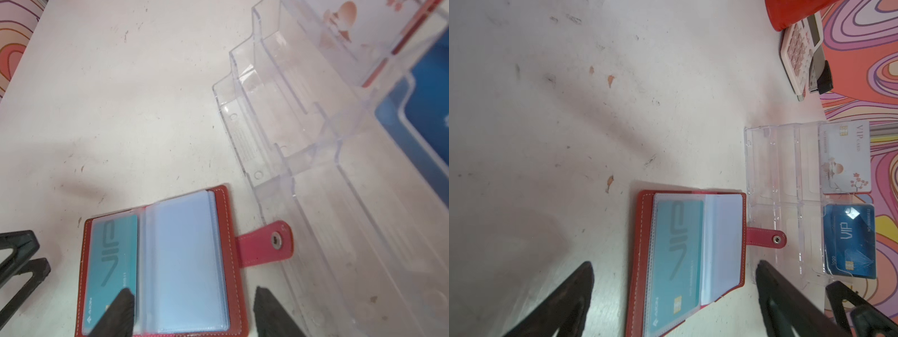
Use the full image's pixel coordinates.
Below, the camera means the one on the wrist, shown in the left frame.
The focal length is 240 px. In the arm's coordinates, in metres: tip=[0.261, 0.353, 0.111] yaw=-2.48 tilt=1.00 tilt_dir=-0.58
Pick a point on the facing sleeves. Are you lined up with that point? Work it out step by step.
Facing sleeves: pixel (184, 258)
Spot straight below the gripper: (250, 295)
Error right in the image ≈ -0.050 m
Error up in the image ≈ 0.025 m
Image right, in the arm's axes = (cos(yaw), sin(yaw)) = (cos(-2.48), sin(-2.48)) = (-0.789, -0.614)
Image up, in the arm's axes = (-sin(yaw), cos(yaw)) = (0.614, -0.789)
Move = error right × image right + error up × image up = -0.050 × (-0.789, -0.614) + 0.025 × (0.614, -0.789) = (0.055, 0.011) m
Goal = tip + move = (0.261, 0.353) + (0.055, 0.011) = (0.316, 0.364) m
Length of the move = √(0.055² + 0.011²) = 0.056 m
Lined up (within 0.02 m)? 0.056 ≥ 0.02, so no
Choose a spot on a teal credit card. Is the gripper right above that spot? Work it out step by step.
Teal credit card: pixel (113, 266)
Spot straight below the gripper: (250, 295)
Error right in the image ≈ -0.120 m
Error up in the image ≈ 0.023 m
Image right, in the arm's axes = (cos(yaw), sin(yaw)) = (cos(-2.48), sin(-2.48)) = (-0.789, -0.614)
Image up, in the arm's axes = (-sin(yaw), cos(yaw)) = (0.614, -0.789)
Move = error right × image right + error up × image up = -0.120 × (-0.789, -0.614) + 0.023 × (0.614, -0.789) = (0.109, 0.056) m
Goal = tip + move = (0.261, 0.353) + (0.109, 0.056) = (0.370, 0.409) m
Length of the move = √(0.109² + 0.056²) = 0.123 m
Lined up (within 0.02 m)? 0.123 ≥ 0.02, so no
